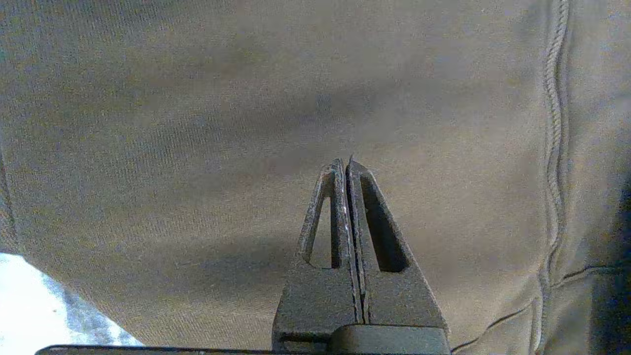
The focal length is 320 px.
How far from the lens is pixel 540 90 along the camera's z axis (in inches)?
8.71

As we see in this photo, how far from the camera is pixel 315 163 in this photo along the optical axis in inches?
5.90

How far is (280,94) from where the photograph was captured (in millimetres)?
140

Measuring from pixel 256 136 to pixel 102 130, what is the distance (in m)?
0.06

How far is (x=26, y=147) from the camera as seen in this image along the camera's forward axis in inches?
3.87

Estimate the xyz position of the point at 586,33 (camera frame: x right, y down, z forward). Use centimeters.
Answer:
(19.9, -10.9, 23.3)

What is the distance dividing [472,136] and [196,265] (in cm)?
17.0

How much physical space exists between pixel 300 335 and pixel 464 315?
17.8 centimetres

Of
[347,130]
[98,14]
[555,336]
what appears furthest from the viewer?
[555,336]

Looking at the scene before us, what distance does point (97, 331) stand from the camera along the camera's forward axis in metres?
0.12

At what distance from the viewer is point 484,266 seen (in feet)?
0.70

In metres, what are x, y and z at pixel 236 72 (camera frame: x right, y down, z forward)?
(-0.032, -0.045, 0.131)

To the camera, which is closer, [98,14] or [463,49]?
[98,14]

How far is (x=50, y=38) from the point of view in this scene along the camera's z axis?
0.10 metres

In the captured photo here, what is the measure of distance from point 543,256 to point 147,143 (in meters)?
0.28

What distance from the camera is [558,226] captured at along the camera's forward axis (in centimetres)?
24.5

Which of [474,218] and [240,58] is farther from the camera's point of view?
[474,218]
